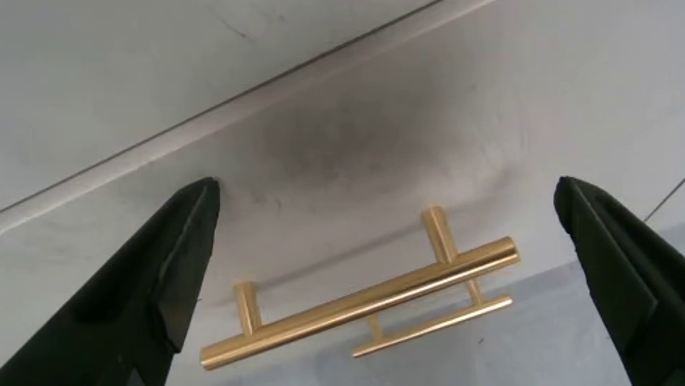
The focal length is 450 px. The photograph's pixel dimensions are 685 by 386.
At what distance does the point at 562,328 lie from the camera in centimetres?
57.3

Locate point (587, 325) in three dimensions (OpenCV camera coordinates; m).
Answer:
(0.318, 0.172, 0.566)

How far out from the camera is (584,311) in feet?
1.867

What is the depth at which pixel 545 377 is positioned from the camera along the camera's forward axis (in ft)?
1.854

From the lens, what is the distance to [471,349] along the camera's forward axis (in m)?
0.604

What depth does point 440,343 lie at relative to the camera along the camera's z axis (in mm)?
617

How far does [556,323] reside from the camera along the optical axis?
0.577 metres

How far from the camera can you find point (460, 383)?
597 millimetres

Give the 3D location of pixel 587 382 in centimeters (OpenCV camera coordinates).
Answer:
(30.9, 24.0, 54.9)

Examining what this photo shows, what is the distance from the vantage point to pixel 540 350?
57.5 centimetres

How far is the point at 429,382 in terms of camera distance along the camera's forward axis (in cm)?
61.0
